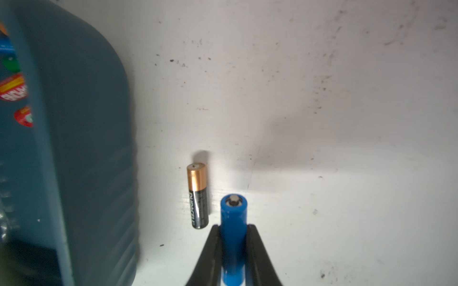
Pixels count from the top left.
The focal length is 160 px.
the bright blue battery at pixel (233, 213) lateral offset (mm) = 2 to the right
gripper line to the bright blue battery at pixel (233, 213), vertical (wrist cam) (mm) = 24 up
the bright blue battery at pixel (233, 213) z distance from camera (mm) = 78
